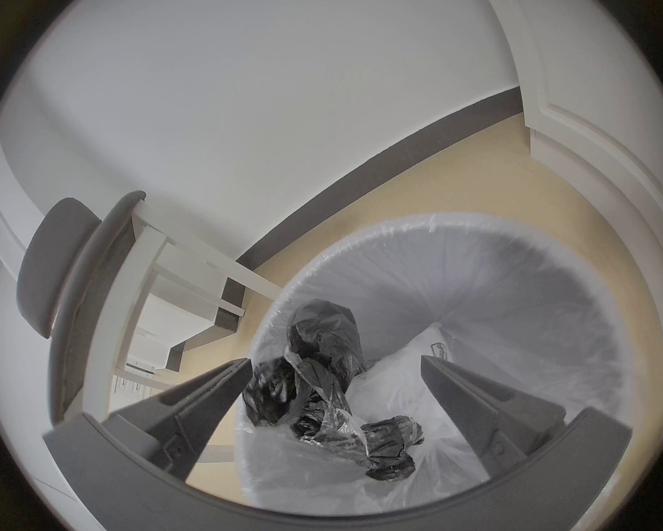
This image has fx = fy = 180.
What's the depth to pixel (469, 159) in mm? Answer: approximately 376 mm
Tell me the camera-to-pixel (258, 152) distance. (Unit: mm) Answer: approximately 447 mm
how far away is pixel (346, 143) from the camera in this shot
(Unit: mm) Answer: approximately 451 mm
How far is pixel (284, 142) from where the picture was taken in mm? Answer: approximately 437 mm
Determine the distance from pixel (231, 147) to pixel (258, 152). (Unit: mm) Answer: approximately 80 mm
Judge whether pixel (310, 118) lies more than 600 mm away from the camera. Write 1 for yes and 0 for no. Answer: 0
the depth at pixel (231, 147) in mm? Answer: approximately 424 mm
